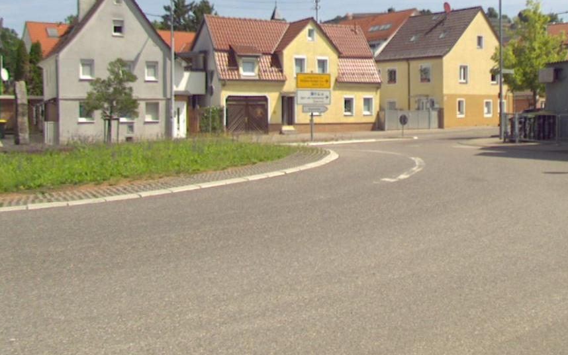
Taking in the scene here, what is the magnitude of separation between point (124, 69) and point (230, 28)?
12.5 m

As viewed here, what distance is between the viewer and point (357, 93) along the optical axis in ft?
150

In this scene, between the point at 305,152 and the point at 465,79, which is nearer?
the point at 305,152

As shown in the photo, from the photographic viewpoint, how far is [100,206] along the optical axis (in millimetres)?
8929

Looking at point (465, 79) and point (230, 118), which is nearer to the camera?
point (230, 118)

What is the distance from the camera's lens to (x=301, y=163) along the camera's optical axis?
1285 cm

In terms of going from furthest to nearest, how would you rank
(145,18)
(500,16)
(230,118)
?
(230,118), (145,18), (500,16)

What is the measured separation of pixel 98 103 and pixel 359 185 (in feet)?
76.3

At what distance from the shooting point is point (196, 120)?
3977 cm

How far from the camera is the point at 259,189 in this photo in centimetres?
985

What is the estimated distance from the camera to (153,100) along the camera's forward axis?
37397mm

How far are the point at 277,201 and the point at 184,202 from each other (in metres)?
1.27

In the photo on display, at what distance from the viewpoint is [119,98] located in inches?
1439

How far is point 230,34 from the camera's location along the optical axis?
139 ft

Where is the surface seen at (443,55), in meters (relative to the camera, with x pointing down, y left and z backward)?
(-8.78, -11.93, -48.04)

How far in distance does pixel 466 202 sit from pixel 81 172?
6681 millimetres

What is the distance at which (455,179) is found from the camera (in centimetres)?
1106

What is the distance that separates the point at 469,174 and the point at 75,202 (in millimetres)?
6601

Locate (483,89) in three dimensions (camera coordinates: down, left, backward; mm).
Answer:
(-6760, -15794, -51008)

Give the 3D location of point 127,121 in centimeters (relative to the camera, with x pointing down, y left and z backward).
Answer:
(-305, 855, -3688)

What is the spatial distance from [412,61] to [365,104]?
691 centimetres

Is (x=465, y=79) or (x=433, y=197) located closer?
(x=433, y=197)

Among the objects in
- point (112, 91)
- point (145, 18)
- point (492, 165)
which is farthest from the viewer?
point (145, 18)
